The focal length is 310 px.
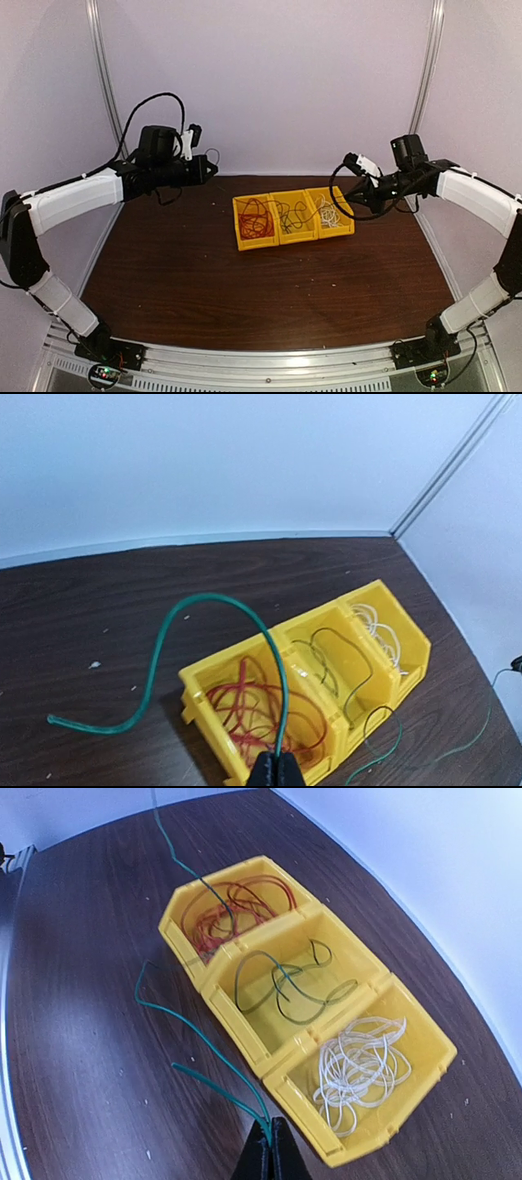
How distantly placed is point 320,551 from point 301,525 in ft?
0.25

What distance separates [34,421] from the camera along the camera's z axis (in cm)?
25.0

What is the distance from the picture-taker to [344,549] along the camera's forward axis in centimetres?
64.5

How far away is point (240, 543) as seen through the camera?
538mm

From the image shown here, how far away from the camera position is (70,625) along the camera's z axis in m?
0.34

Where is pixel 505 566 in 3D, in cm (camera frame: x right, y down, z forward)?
(57.4, -6.3, 56.4)

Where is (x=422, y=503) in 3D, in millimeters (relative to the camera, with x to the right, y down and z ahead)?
(429, -236, 725)

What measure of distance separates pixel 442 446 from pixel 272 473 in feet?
1.44

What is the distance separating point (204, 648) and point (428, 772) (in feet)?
1.30

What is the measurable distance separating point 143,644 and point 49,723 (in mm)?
153

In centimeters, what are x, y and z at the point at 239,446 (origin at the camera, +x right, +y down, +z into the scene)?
(-3.2, -20.9, 41.7)

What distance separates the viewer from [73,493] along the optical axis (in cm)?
35.2

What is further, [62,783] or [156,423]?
[156,423]

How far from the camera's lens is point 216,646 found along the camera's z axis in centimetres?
39.6

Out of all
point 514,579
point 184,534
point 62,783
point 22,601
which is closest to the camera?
point 62,783

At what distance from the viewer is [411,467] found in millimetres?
610

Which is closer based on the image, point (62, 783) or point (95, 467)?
point (62, 783)

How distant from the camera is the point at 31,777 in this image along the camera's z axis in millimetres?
216

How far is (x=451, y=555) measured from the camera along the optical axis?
688 millimetres

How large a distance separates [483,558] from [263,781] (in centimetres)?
77.9

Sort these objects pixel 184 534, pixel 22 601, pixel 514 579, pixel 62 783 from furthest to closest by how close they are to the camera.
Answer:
pixel 514 579
pixel 184 534
pixel 22 601
pixel 62 783

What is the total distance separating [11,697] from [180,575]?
28.9 centimetres

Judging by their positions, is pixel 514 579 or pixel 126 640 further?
pixel 514 579
